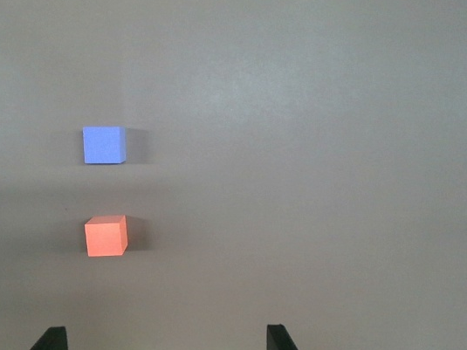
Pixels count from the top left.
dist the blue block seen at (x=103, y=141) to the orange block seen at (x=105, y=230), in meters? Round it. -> Around 0.15m.
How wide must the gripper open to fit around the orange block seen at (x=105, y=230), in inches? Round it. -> I'd put it at 3in.
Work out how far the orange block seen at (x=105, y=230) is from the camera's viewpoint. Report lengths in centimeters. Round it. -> Roughly 60cm from the viewpoint.
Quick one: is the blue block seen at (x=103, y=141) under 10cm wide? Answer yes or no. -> yes
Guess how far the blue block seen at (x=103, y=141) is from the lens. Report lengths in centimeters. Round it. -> The blue block seen at (x=103, y=141) sits about 57cm away.
